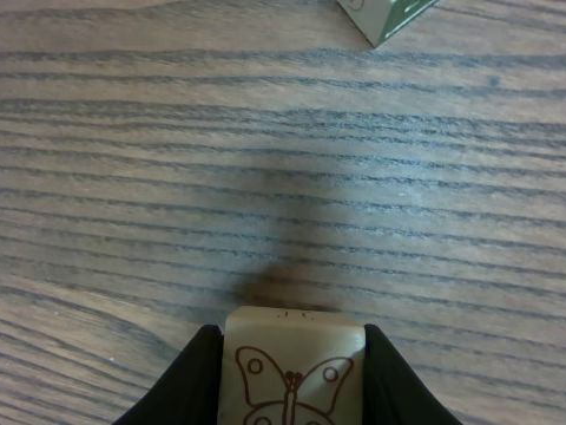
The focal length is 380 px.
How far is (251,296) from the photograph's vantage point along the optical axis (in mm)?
130

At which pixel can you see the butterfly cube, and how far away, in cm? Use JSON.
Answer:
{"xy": [291, 353], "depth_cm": 8.0}

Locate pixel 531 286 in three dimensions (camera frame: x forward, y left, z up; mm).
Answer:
(124, -81, -24)

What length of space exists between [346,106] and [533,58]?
0.06m

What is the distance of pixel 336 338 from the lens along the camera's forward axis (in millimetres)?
80

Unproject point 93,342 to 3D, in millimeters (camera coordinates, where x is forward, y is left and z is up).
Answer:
(133, 66, -46)

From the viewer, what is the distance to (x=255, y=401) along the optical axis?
0.260 feet

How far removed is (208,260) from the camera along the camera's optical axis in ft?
0.43

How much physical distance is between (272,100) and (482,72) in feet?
0.23

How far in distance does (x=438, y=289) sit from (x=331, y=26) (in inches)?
3.74

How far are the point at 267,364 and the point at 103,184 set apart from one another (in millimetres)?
90

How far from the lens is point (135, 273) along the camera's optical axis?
13.2 centimetres

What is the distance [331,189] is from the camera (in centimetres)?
12.9

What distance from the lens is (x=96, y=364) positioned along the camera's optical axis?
13.3cm

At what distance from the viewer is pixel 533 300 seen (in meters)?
0.12
